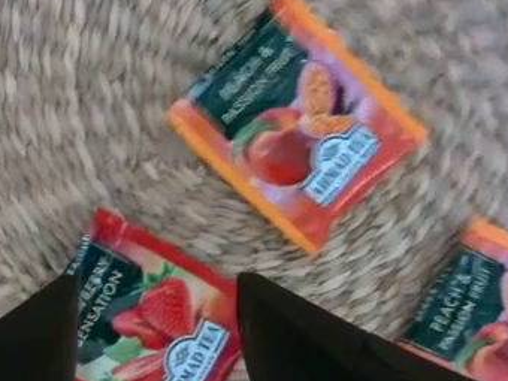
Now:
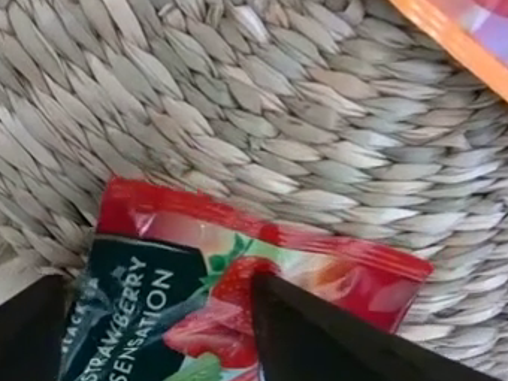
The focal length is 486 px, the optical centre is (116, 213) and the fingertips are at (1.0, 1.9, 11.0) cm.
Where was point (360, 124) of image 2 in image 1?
[207, 230]
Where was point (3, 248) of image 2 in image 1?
out of view
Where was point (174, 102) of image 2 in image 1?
[108, 205]
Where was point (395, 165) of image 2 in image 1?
[226, 254]
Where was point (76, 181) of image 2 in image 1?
[48, 243]
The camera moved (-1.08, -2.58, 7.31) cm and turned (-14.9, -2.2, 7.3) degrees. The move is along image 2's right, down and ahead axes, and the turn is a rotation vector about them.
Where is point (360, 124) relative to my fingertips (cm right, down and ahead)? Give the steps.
Match in image 1: (207, 230)
Lens distortion: small
With the camera's turn undone = (207, 230) rotated by (14.9, 2.2, -7.3) degrees = (223, 88)
Shift in x = 223 - 360 = -137 px
Pixels from centre = 223 - 116 = 107 px
Depth = (focal length * move right - pixels from centre * move ahead) / shift = (486 * (-1.08) - 107 * 7.31) / (-137) = (-524.88 - 782.17) / (-137) = -1307.05 / (-137) = 9.5 cm
Right of the camera = (x - centre x) * depth / focal length = (360 - 116) * 9.5 / 486 = 4.8 cm
Down from the camera = (y - centre y) * depth / focal length = (124 - 213) * 9.5 / 486 = -1.7 cm
From the fingertips = (right, down, depth) - fingertips = (4.8, -1.7, 9.5) - (1.0, 1.9, 11.0) = (3.8, -3.6, -1.5) cm
Would closing now pinch that exact spot? no
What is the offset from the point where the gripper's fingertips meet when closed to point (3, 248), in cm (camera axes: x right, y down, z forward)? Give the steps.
Match in image 1: out of view, so can't triangulate
Estimated depth ≈ 10.3 cm
Right of the camera = (x - centre x) * depth / focal length = (3 - 116) * 10.3 / 486 = -2.4 cm
Down from the camera = (y - centre y) * depth / focal length = (248 - 213) * 10.3 / 486 = 0.7 cm
From the fingertips = (right, down, depth) - fingertips = (-2.4, 0.7, 10.3) - (1.0, 1.9, 11.0) = (-3.4, -1.2, -0.7) cm
Would closing now pinch that exact spot? maybe
